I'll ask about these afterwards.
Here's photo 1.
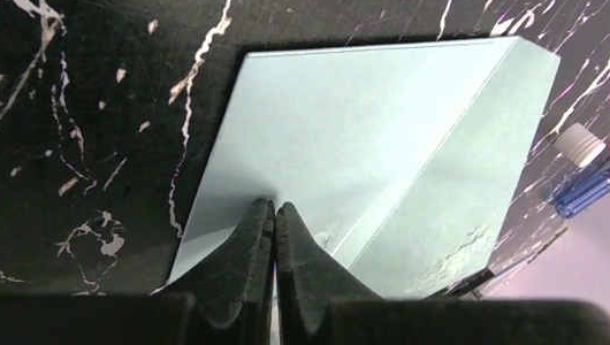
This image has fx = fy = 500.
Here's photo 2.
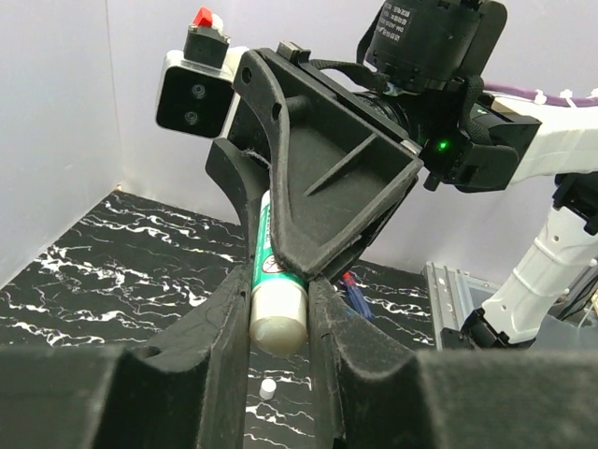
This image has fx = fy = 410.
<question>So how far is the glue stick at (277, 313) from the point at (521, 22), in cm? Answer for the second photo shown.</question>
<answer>around 70.7 centimeters</answer>
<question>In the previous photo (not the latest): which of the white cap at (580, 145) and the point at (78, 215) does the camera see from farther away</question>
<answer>the white cap at (580, 145)</answer>
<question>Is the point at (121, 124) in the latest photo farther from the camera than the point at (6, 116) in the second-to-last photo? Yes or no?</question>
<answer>yes</answer>
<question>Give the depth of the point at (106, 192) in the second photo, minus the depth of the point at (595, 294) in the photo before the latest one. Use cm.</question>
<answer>12.2 centimeters</answer>
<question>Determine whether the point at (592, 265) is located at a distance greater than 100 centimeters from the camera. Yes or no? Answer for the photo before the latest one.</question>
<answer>no</answer>
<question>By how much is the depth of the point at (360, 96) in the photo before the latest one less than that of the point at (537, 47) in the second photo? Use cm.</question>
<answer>51.1 centimeters</answer>
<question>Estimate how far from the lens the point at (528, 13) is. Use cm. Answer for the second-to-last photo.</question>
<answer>around 16.1 centimeters</answer>
